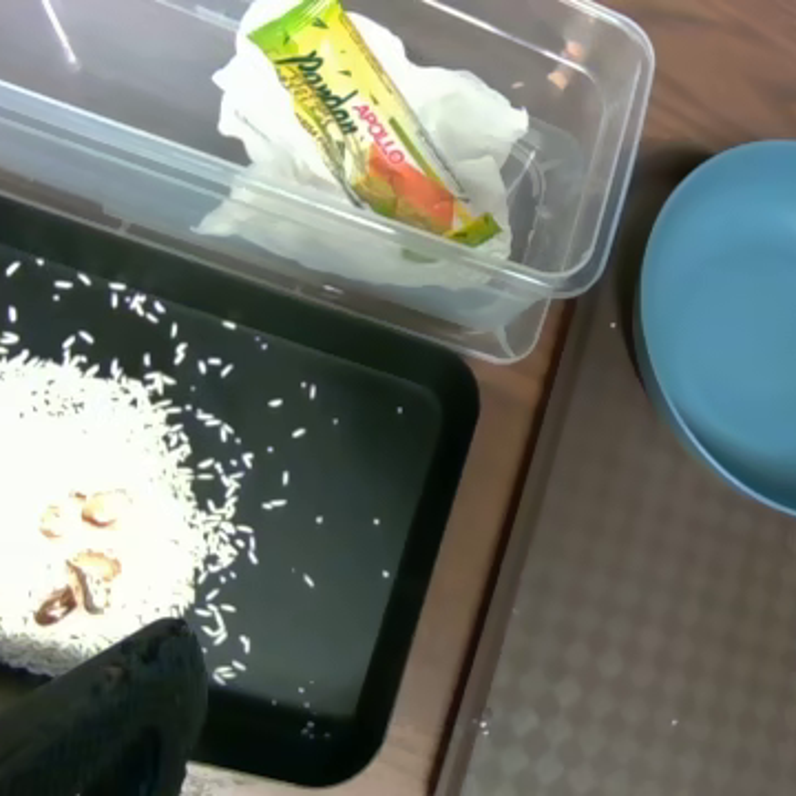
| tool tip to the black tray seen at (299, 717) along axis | 0.149 m |
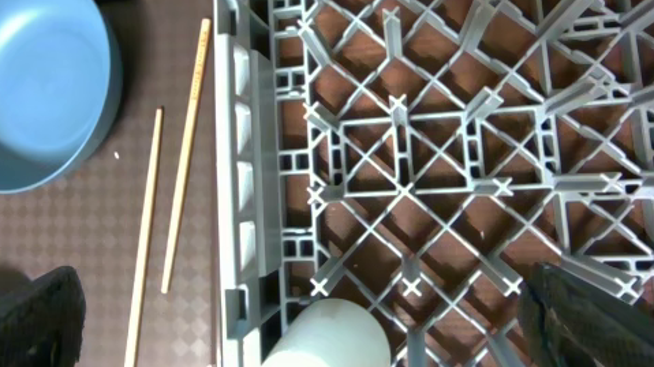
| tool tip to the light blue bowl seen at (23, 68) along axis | 0.353 m |
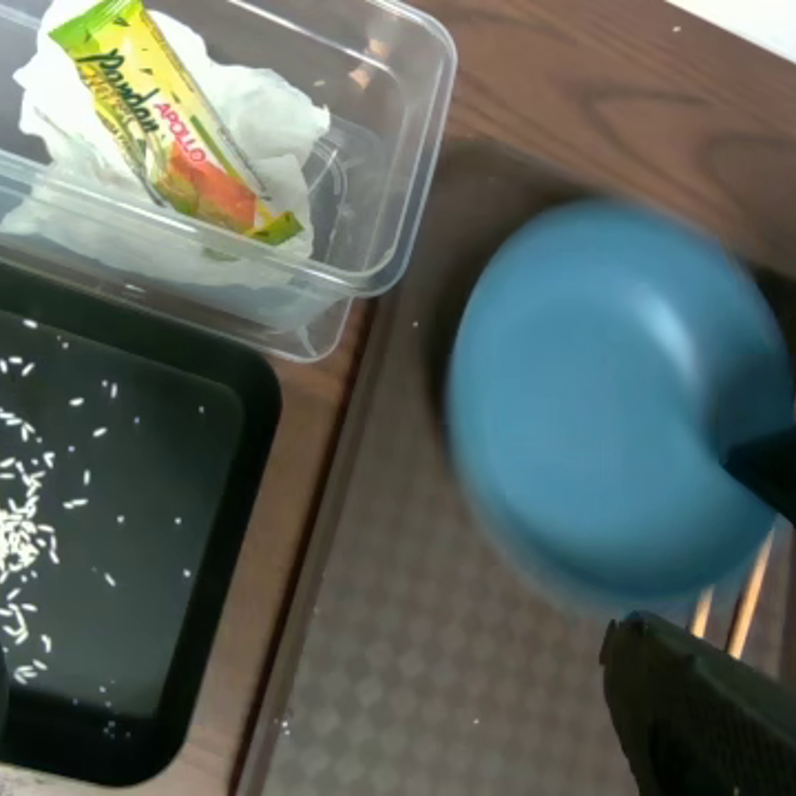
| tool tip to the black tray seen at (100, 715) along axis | 0.149 m |
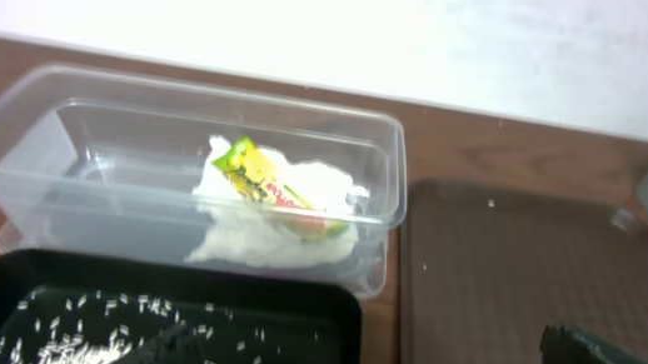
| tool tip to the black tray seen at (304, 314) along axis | 0.190 m |
